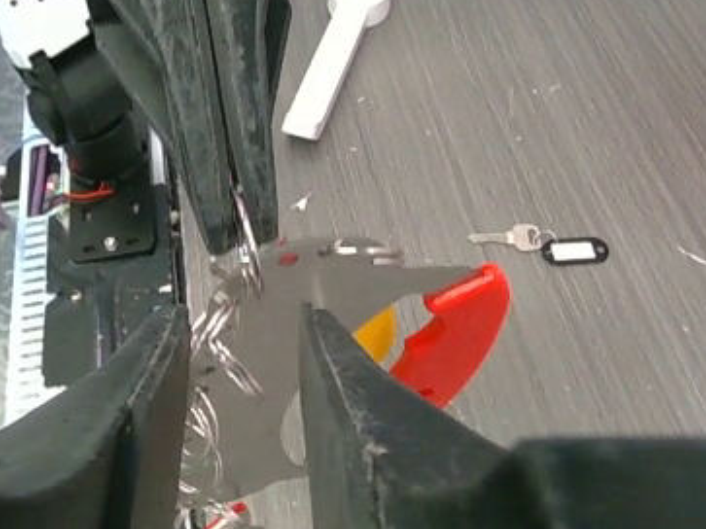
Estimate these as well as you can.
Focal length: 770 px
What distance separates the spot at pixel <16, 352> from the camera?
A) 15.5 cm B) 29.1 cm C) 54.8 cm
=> C
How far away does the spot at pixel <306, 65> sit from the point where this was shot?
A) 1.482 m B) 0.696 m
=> B
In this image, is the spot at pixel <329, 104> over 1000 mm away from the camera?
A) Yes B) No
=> B
